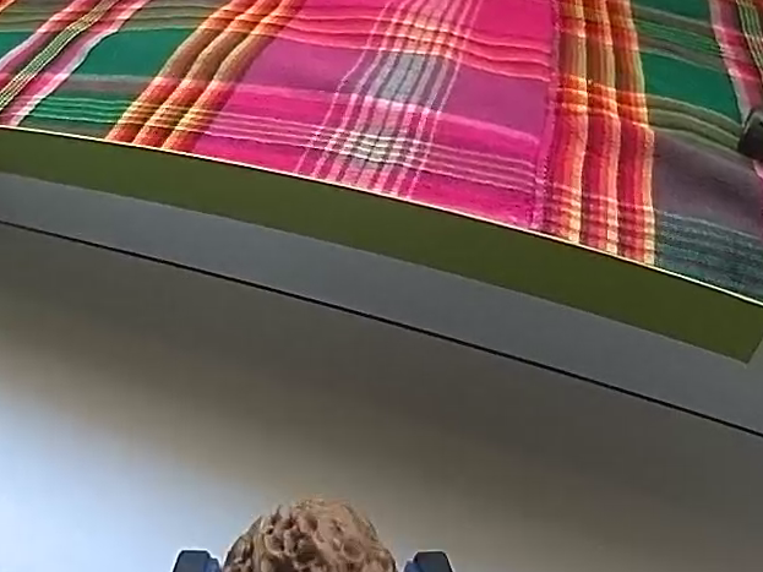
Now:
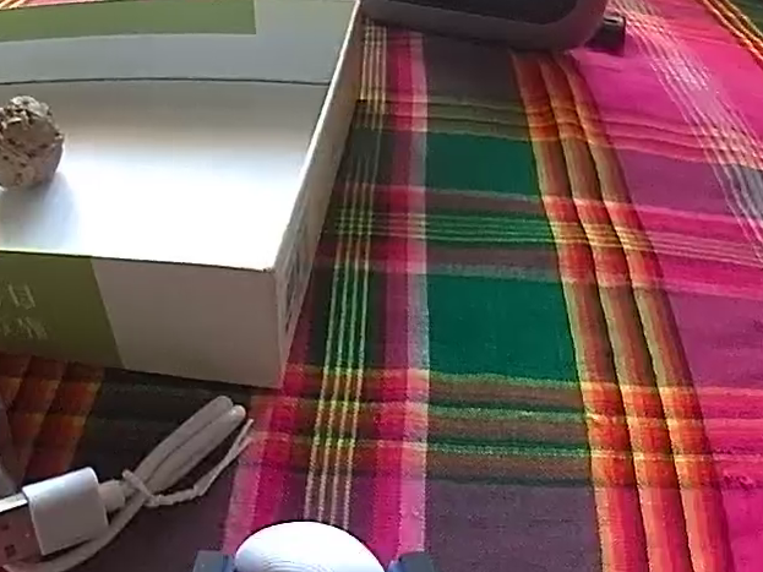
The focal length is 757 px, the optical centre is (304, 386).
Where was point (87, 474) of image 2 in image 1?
out of view
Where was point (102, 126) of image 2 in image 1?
[446, 494]
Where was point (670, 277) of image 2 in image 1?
out of view
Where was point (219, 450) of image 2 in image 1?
out of view
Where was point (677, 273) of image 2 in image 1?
out of view
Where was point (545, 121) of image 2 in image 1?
out of view
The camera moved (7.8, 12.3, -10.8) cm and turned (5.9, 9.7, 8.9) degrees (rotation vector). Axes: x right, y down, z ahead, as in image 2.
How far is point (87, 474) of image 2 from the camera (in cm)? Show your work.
In image 1: out of view, so can't triangulate
Depth ~ 13.8 cm
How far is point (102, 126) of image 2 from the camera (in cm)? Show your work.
In image 1: (446, 494)
Lens distortion: too large to triangulate
Depth ~ 24.7 cm
